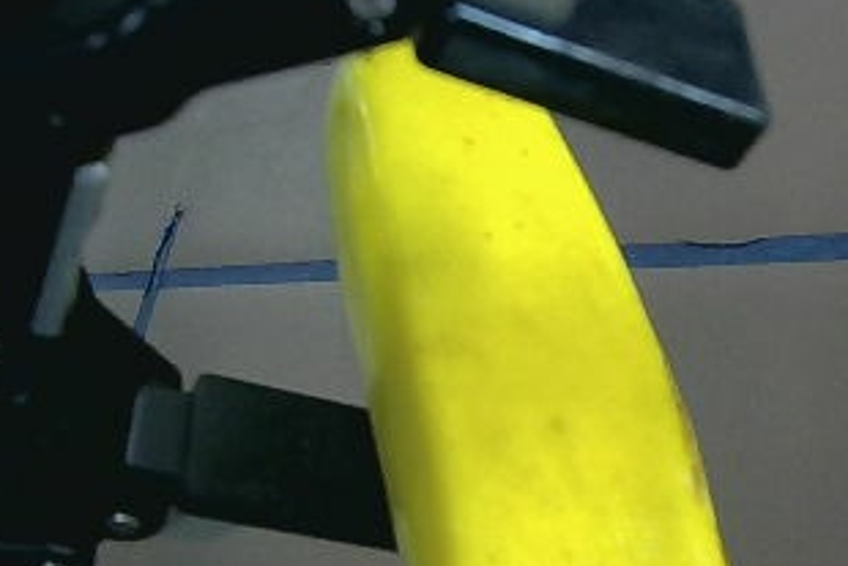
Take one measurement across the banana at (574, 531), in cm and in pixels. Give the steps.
Physical span ~ 3.3 cm
Edge pixels: (404, 562), (709, 508)
Span in pixels = sqrt((709 - 404)**2 + (562 - 508)**2) = 310 px
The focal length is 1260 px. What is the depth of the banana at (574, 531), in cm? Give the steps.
Distance from the camera = focal length * physical span / span in pixels = 1260 * 3.3 / 310 = 13.4 cm
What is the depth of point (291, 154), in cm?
59.7
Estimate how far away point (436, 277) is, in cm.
14.6
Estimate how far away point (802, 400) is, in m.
0.408
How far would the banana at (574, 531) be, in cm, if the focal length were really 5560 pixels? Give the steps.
Distance from the camera = focal length * physical span / span in pixels = 5560 * 3.3 / 310 = 59.2 cm
